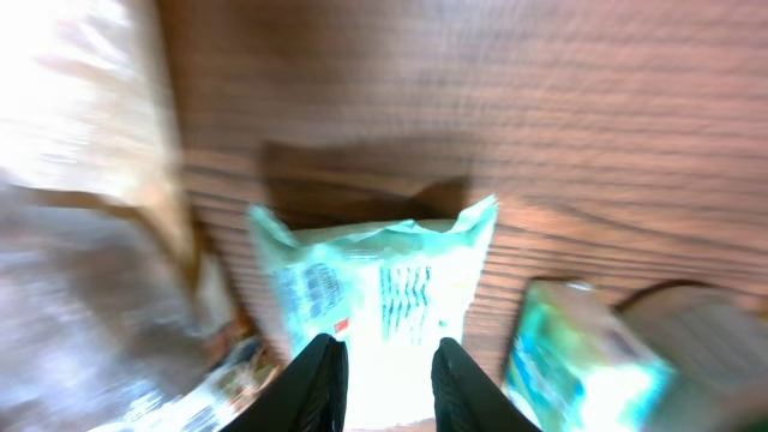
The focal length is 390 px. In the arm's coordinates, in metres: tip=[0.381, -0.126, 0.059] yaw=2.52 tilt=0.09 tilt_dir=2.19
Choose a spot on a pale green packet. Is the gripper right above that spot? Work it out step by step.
Pale green packet: at (375, 281)
Going straight down, the gripper lands at: (373, 274)
Offset right in the image: about 0.000 m
Offset up in the image: about -0.004 m
Image right, in the arm's axes = (cos(yaw), sin(yaw)) = (cos(2.52), sin(2.52)) = (-0.813, 0.582)
Image up, in the arm's axes = (-sin(yaw), cos(yaw)) = (-0.582, -0.813)
Move = offset right * image right + offset up * image up = 0.000 * (-0.813, 0.582) + (-0.004) * (-0.582, -0.813) = (0.002, 0.003) m
Target = tip + move = (0.381, -0.126) + (0.002, 0.003) = (0.383, -0.123) m
Length of the move = sqrt(0.002^2 + 0.003^2) = 0.004 m
Lined up (within 0.02 m)? 0.004 < 0.02, so yes
